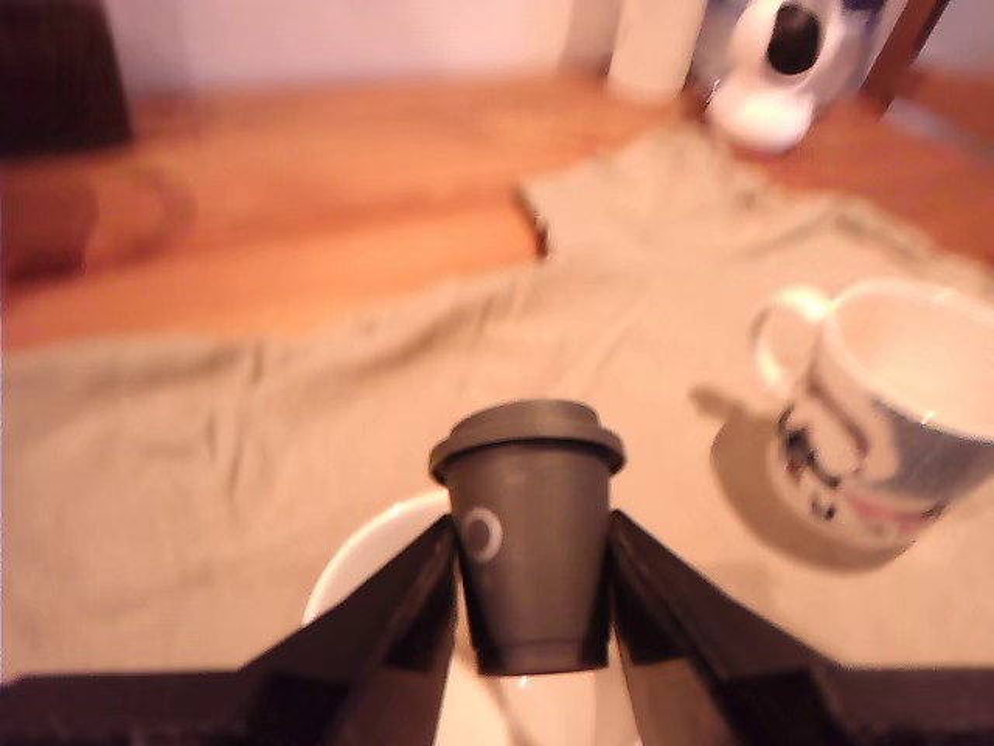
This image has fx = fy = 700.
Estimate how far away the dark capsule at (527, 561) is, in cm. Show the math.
Physical size ≈ 4.3 cm
Edges: (527, 400), (527, 675)
Size in pixels = 675 - 400 = 275 px
Distance = focal length · physical size / size in pixels = 700 · 4.3 / 275 = 10.9 cm
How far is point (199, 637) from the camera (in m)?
0.225
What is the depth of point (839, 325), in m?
0.270
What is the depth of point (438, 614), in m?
0.105
